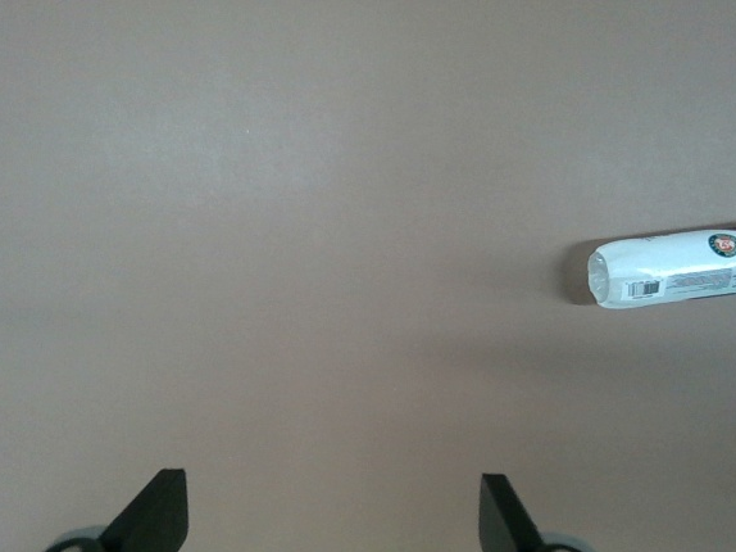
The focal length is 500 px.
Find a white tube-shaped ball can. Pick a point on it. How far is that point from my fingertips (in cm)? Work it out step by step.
Where the fingertips would meet: at (334, 501), depth ≈ 16.4 cm
White tube-shaped ball can: at (682, 267), depth ≈ 50.8 cm
Ahead = object depth − fingertip depth = 50.8 − 16.4 = 34.4 cm
Right of the fingertips ≈ 33.7 cm
Down from the fingertips ≈ -11.0 cm
Straight-line distance = √(ahead² + right² + down²) = √(34.4² + 33.7² + (-11.0)²) = 49.4 cm
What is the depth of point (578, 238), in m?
0.576
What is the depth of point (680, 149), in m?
0.550
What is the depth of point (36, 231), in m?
0.598
